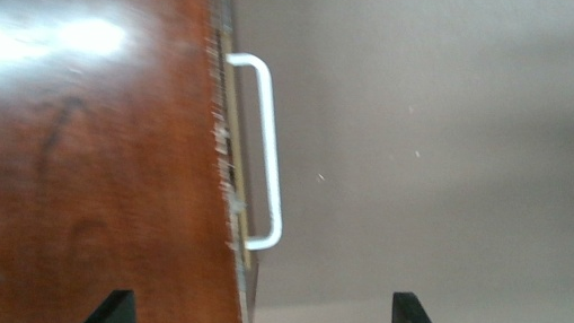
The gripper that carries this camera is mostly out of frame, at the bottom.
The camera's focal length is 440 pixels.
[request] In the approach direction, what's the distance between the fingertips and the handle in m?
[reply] 0.208
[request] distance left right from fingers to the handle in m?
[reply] left: 0.033
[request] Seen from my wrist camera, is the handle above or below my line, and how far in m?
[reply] up: 0.119
